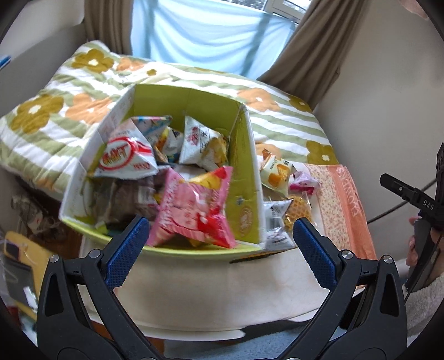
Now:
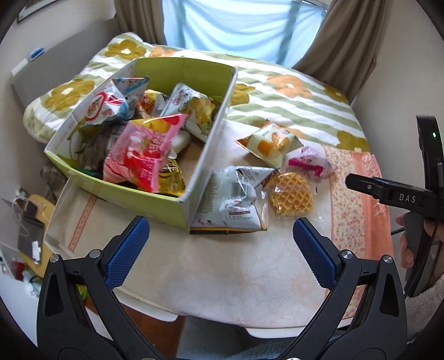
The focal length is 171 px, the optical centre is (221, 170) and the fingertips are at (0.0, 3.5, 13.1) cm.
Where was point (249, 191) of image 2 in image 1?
[281, 222]
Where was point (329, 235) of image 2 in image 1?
[326, 236]
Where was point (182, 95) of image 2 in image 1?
[199, 133]
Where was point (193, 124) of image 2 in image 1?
[211, 163]
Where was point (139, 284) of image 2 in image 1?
[201, 319]
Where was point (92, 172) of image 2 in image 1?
[113, 226]
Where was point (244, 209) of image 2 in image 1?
[282, 236]
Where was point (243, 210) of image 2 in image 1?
[282, 237]
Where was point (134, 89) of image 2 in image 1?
[154, 130]
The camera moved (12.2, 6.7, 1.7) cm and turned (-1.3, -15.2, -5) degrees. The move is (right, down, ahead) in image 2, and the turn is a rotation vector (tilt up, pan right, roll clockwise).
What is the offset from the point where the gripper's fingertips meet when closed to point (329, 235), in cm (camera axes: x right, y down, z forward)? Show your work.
Match in image 1: (326, 236)
Lens distortion: too large to triangulate
Depth ≈ 24.2 cm
Right of the camera ≈ 19.2 cm
Down from the camera ≈ 11.6 cm
From the fingertips = (right, down, depth) - fingertips = (19.2, 11.6, 24.2) - (0.0, 3.5, 13.1) = (19.2, 8.1, 11.1) cm
Between the fingers? no
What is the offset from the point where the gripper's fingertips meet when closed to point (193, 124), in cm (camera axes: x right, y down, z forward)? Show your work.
Match in image 1: (211, 163)
Lens distortion: small
Without the rotation = (211, 163) rotated by (1.3, 15.2, 5) degrees = (258, 160)
Disparity in x = 258 - 193 = 65 px
Pixels from centre = 258 - 221 = 37 px
Depth = (focal length · move right - pixels from centre · move ahead) / disparity = (171 · 12.2 - 37 · 1.7) / 65 = (2086.2 - 62.9) / 65 = 2023.3 / 65 = 31.1 cm
Right of the camera ≈ -5.3 cm
Down from the camera ≈ -8.8 cm
From the fingertips = (right, down, depth) - fingertips = (-5.3, -8.8, 31.1) - (0.0, 3.5, 13.1) = (-5.3, -12.3, 18.0) cm
Between the fingers? no
